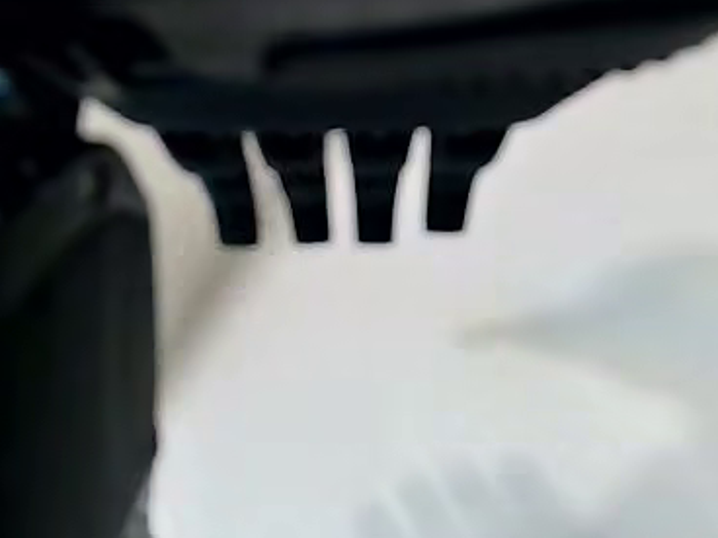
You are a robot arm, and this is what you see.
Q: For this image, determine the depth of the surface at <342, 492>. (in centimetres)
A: 32.3 centimetres.
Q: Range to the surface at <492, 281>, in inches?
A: 12.9 inches.
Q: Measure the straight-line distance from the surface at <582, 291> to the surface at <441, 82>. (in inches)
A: 9.8 inches.
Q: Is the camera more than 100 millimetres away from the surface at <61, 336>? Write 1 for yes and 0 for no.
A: 0
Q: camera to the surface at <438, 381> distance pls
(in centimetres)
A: 31.9 centimetres.
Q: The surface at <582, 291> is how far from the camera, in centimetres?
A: 29.1 centimetres.
